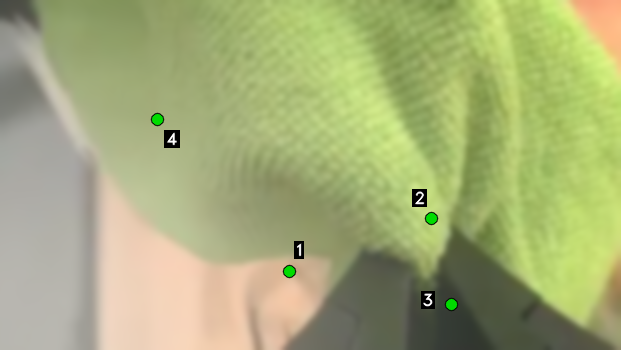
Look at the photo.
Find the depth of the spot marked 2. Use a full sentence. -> The spot marked 2 has a depth from the camera of 93 mm.
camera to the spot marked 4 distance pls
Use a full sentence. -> The picture puts the spot marked 4 at a depth of 132 mm.
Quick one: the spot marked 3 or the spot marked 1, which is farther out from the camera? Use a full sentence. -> Of the spot marked 1 and the spot marked 3, the one with the larger depth is the spot marked 1.
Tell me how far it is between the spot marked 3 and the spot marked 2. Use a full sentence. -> The distance from the spot marked 3 to the spot marked 2 is 17 mm.
